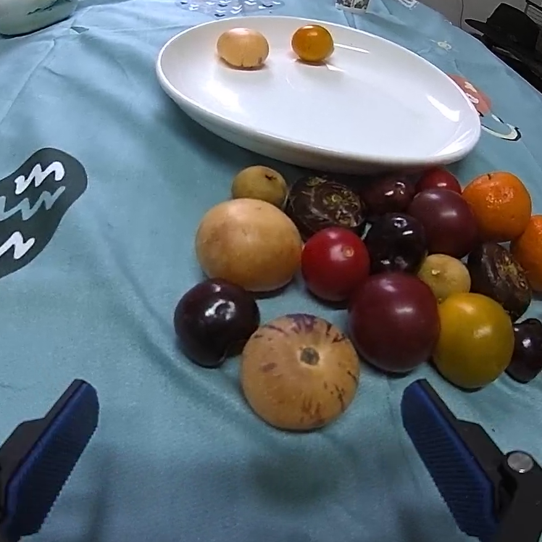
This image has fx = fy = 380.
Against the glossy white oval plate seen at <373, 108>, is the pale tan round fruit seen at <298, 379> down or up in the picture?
Down
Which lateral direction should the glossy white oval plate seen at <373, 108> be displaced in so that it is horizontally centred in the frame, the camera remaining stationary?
Left
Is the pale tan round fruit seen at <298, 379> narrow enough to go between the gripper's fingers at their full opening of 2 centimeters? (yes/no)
No
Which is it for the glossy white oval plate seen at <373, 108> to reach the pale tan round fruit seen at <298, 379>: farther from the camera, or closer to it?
Closer
